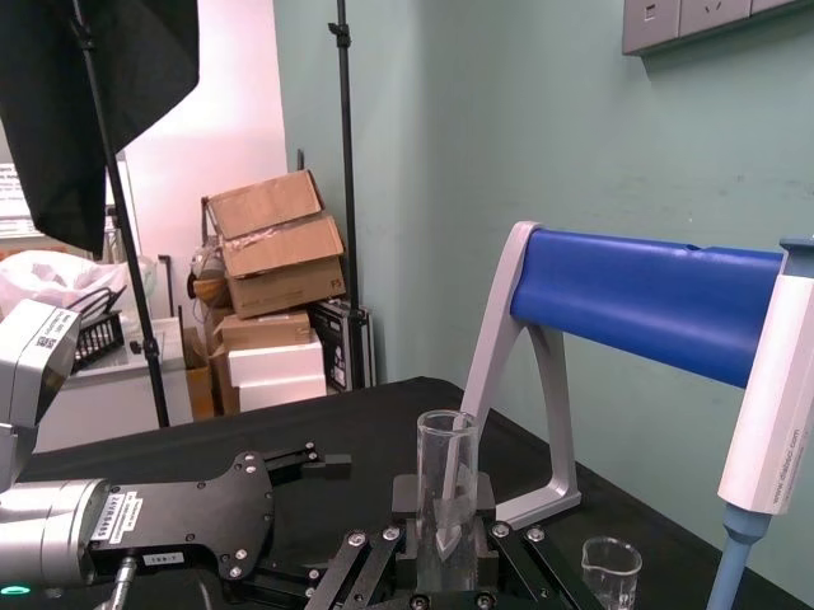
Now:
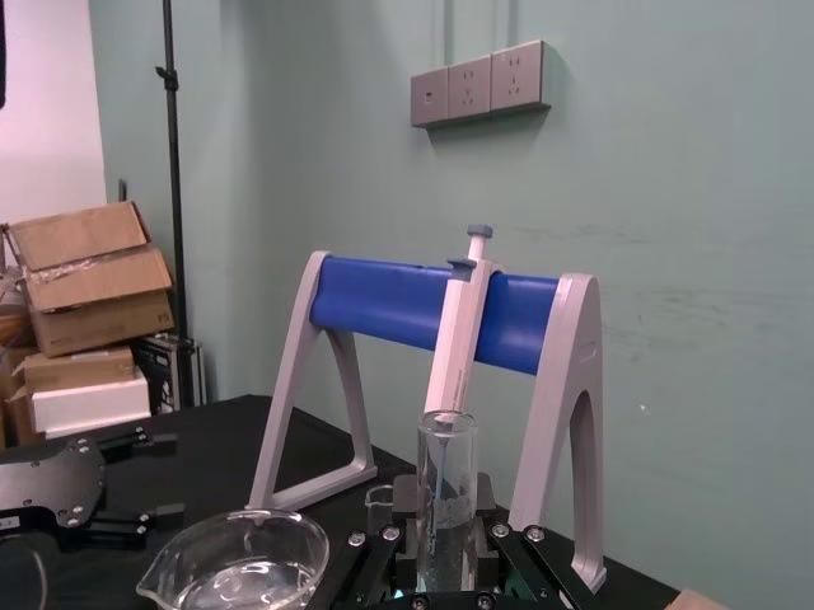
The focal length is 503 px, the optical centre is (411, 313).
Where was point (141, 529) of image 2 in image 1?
[310, 591]
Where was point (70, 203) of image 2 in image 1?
[257, 175]
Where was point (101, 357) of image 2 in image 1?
[283, 320]
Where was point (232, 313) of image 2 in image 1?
[400, 281]
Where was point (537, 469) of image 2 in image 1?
out of view
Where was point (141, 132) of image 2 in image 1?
[316, 101]
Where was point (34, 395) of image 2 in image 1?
[230, 354]
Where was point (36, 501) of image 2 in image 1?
[199, 537]
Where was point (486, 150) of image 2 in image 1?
[734, 75]
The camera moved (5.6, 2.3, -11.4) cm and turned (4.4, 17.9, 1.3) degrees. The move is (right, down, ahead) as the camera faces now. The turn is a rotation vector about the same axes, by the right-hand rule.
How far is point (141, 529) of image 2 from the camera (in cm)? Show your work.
In image 1: (310, 591)
Lens distortion: small
With the camera's turn undone = (310, 591) rotated by (-4.4, -17.9, -1.3) degrees = (127, 688)
Parallax in y = 688 - 529 = 159 px
Pixels from centre = 688 - 313 = 375 px
Depth = (focal length × move down - pixels from centre × move ahead) / parallax = (503 × 2.3 - 375 × (-11.4)) / 159 = (1156.9 - (-4275)) / 159 = 5431.9 / 159 = 34.2 cm
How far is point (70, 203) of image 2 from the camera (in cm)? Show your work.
In image 1: (257, 175)
Lens distortion: small
With the camera's turn undone = (257, 175) rotated by (-4.4, -17.9, -1.3) degrees = (62, 203)
Parallax in x = 62 - 70 = -8 px, too small to triangulate
Estimated depth ≈ 228.8 cm
